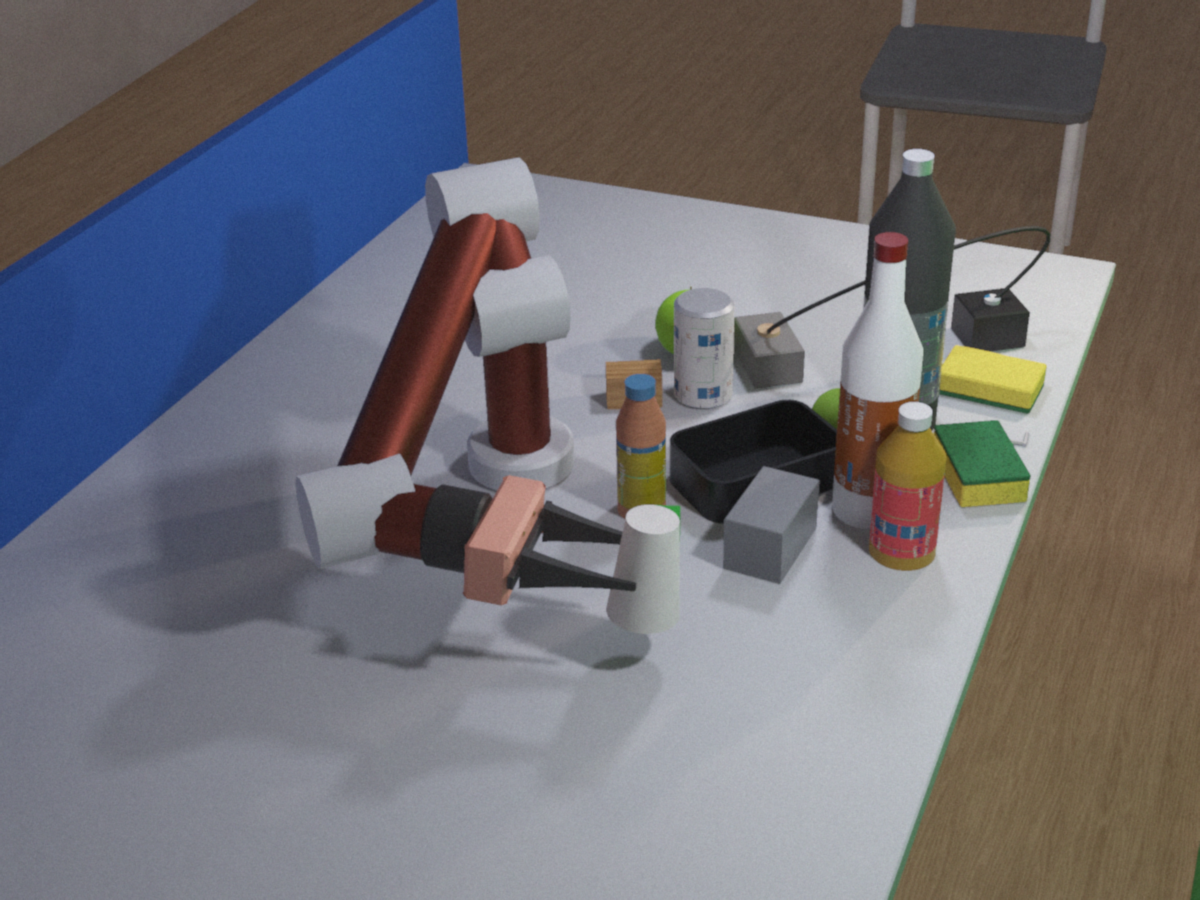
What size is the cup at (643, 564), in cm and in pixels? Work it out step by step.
Real span ≈ 11.2 cm
Endpoints: (643, 505), (643, 633)
Apparent span = 633 − 505 = 128 px
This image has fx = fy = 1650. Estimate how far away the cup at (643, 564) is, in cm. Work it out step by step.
Distance = focal length × real span / apparent span = 1650 × 11.2 / 128 = 144.4 cm
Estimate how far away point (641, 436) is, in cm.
160.2
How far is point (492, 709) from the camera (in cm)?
143.3
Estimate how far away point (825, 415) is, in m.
1.733
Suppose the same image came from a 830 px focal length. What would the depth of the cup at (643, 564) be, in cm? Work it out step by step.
Distance = focal length × real span / apparent span = 830 × 11.2 / 128 = 72.6 cm
